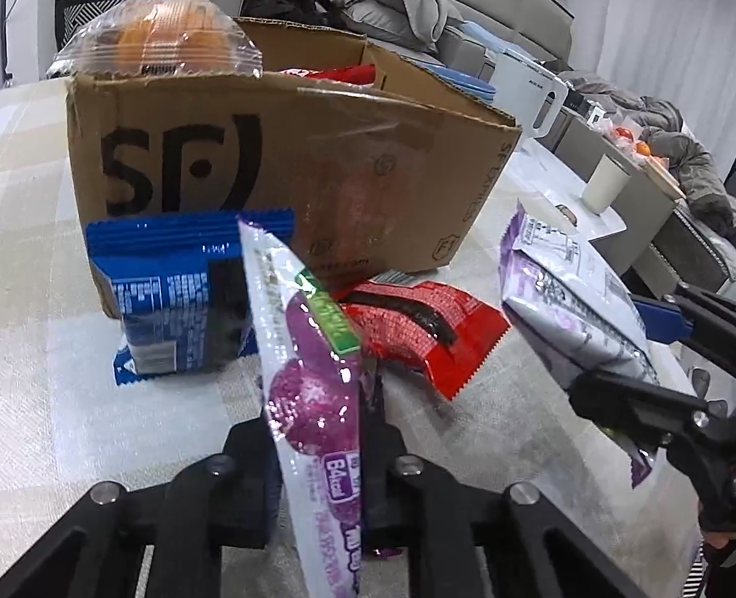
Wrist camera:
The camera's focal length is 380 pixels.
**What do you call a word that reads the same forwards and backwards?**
A palindrome

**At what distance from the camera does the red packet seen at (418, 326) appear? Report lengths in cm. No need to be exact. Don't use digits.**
twenty centimetres

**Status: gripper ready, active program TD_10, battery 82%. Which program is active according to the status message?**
The active program is TD_10.

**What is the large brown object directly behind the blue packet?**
An open cardboard box

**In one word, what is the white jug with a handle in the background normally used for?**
Pouring

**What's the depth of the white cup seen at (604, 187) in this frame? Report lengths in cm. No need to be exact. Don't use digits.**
ninety-eight centimetres

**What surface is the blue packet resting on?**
It is resting on a table covered with a pale checked cloth.

